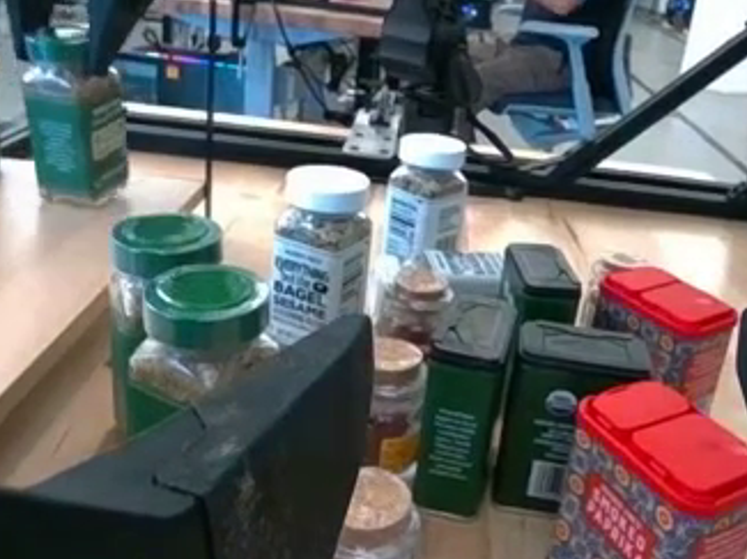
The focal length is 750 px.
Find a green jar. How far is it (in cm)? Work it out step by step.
Location: (208, 343)
Edge pixels: (130, 366), (268, 288)
Span in pixels = sqrt((268 - 130)^2 + (366 - 288)^2) = 159 px
Real span ≈ 5.5 cm
Depth = focal length * real span / span in pixels = 750 * 5.5 / 159 = 25.9 cm
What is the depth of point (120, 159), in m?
0.502
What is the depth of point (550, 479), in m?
0.330
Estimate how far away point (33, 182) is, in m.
0.503
